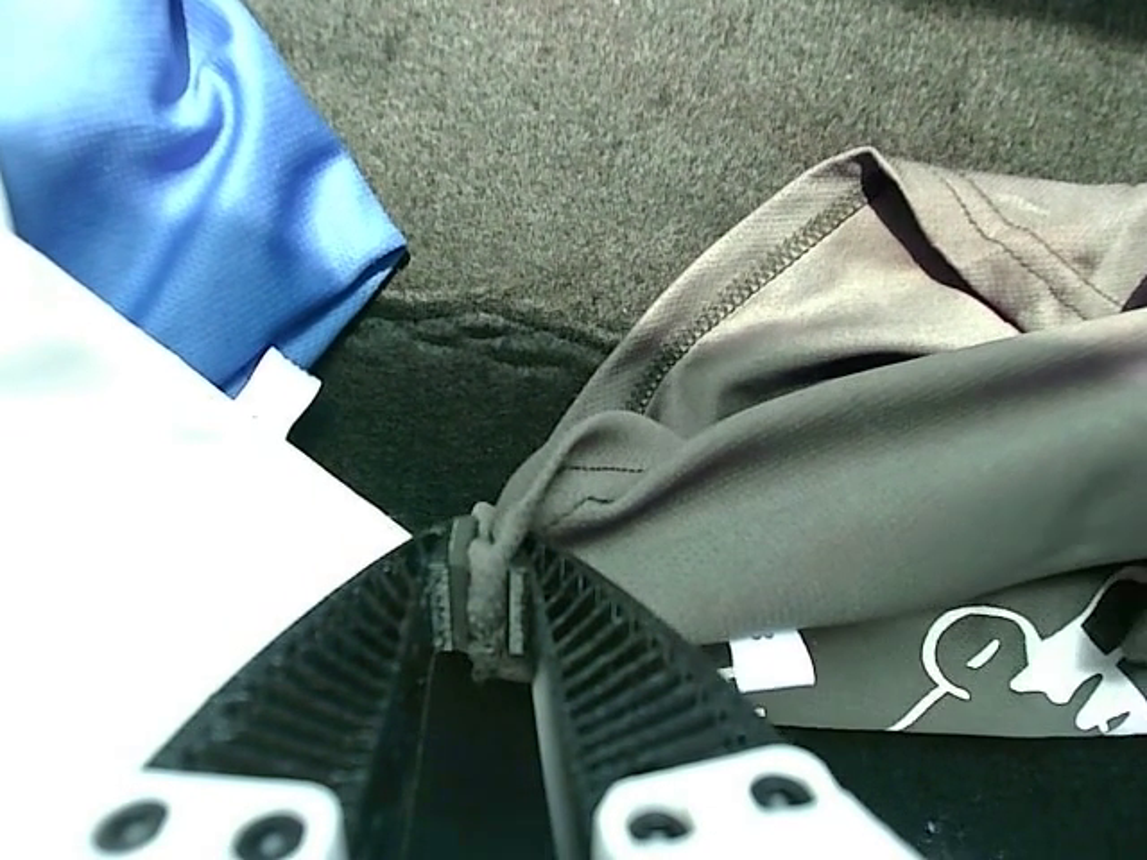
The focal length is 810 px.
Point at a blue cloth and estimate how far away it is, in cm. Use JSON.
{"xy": [172, 169], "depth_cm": 17.8}
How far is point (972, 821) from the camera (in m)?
0.204
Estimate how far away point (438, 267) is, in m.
0.207
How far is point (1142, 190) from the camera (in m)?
0.203
